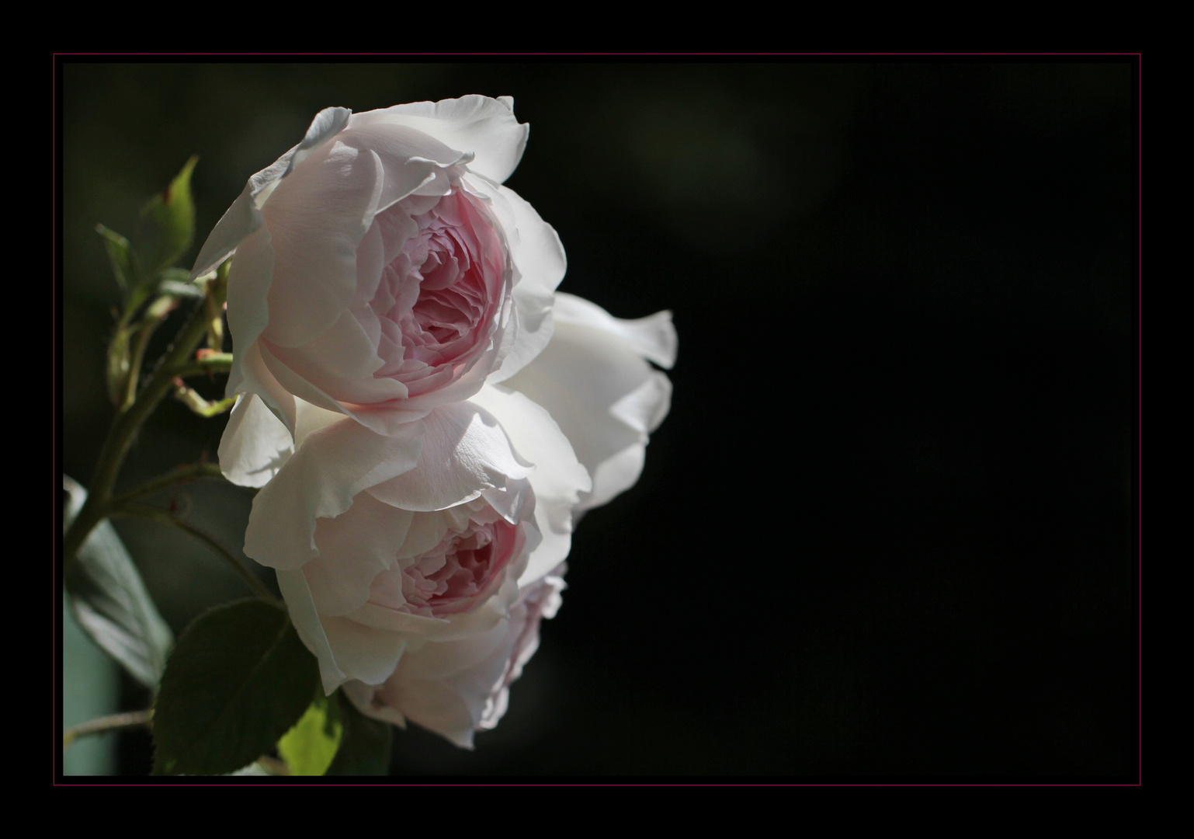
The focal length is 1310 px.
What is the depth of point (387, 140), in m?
0.315
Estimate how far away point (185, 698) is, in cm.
34.0
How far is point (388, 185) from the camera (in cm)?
30.7
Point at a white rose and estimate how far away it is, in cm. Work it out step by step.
Location: (386, 264)
Edges: (228, 383), (525, 142)
Apparent size = sqrt((525 - 228)^2 + (383 - 142)^2) = 382 px
True size ≈ 9.0 cm
Distance = focal length * true size / apparent size = 1310 * 9.0 / 382 = 30.9 cm
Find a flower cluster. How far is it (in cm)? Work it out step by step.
Location: (419, 402)
Edges: (390, 110), (452, 741)
Apparent size = sqrt((452 - 390)^2 + (741 - 110)^2) = 634 px
True size ≈ 15.3 cm
Distance = focal length * true size / apparent size = 1310 * 15.3 / 634 = 31.6 cm
